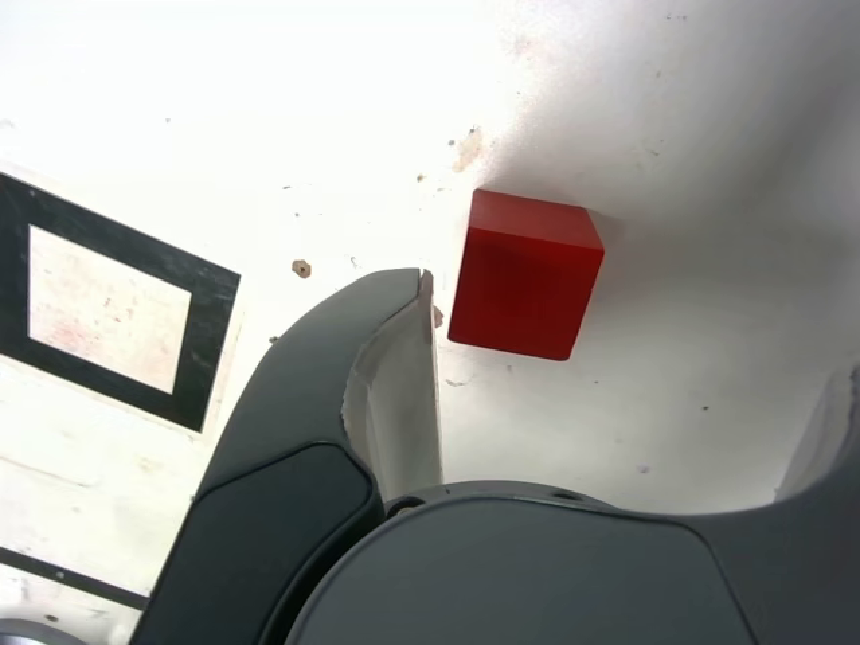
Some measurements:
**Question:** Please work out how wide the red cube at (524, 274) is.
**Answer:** 0.040 m

